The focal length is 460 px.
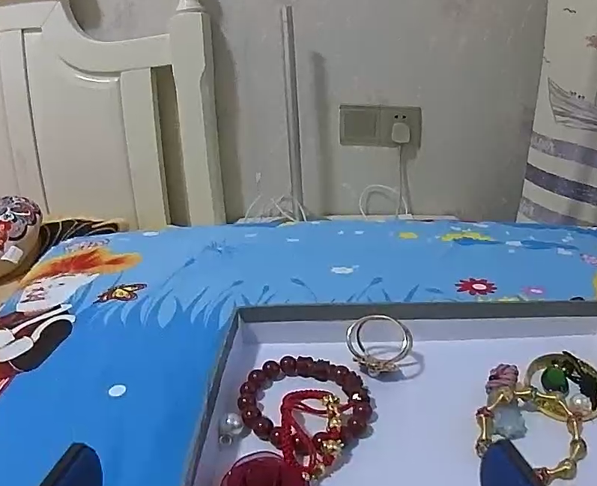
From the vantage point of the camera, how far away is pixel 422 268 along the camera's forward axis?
0.442 metres

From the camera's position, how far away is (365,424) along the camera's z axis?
24.2 centimetres

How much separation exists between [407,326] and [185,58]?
0.772 metres

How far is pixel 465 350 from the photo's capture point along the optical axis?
30.9 cm

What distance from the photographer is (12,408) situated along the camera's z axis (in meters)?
0.269

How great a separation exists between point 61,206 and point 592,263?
109.1 cm

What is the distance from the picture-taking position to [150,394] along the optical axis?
28.5 centimetres

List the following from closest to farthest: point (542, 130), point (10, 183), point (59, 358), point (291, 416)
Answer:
point (291, 416), point (59, 358), point (542, 130), point (10, 183)

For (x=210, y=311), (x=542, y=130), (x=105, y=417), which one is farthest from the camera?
(x=542, y=130)

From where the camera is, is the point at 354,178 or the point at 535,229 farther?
the point at 354,178

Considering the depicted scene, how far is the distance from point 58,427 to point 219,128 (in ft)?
2.725

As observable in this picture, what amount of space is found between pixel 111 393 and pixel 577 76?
0.790 metres

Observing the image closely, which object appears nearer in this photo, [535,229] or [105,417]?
[105,417]

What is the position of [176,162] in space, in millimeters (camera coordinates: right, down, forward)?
(-268, -184, 995)

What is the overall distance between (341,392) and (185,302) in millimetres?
178

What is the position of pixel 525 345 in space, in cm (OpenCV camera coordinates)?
(17.0, 7.1, 30.9)

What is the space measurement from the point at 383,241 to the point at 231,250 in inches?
6.46

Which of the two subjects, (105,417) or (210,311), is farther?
(210,311)

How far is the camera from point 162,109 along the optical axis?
951 mm

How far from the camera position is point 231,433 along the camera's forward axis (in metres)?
0.239

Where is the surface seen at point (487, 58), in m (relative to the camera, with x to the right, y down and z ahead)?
(0.408, -0.418, 0.904)

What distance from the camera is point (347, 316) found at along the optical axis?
32.0cm

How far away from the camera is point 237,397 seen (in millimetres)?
270
